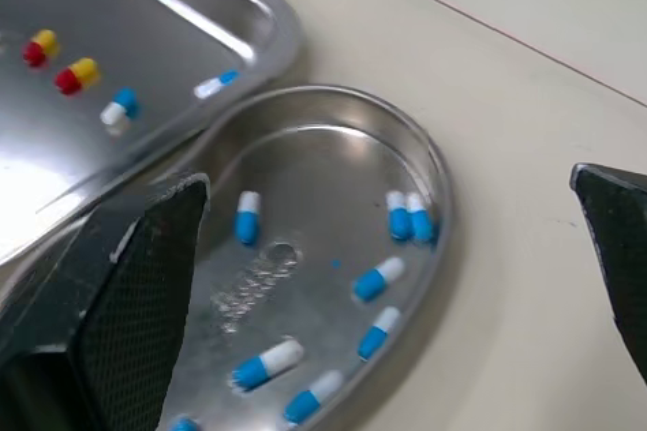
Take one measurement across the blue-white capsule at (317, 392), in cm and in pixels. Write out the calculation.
Real size ≈ 2.1 cm
Opposite edges: (288, 420), (340, 372)
Size in the image = √((340 − 288)² + (420 − 372)²) = 71 px
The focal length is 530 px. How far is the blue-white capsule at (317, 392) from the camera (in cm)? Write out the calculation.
Distance = focal length × real size / size in the image = 530 × 2.1 / 71 = 15.7 cm
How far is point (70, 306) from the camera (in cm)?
5.9
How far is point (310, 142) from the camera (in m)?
0.23
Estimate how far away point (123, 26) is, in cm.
30.4
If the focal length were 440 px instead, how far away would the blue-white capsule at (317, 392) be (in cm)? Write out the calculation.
Distance = focal length × real size / size in the image = 440 × 2.1 / 71 = 13.0 cm
